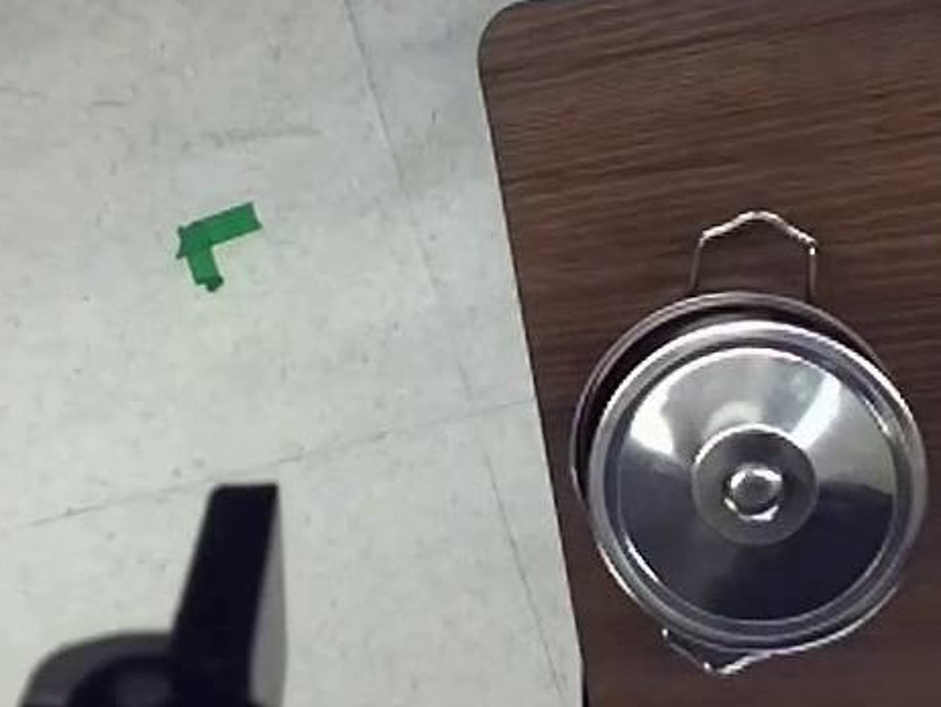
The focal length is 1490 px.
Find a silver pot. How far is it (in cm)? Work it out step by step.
Pixel: (744, 443)
Edges: (658, 311), (841, 636)
Span in the image = √((841 − 658)² + (636 − 311)²) = 373 px
Actual span ≈ 11.4 cm
Distance = focal length × actual span / span in the image = 1490 × 11.4 / 373 = 45.5 cm
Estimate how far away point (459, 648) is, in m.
1.335
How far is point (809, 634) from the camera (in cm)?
45.7
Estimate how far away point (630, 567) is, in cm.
46.8
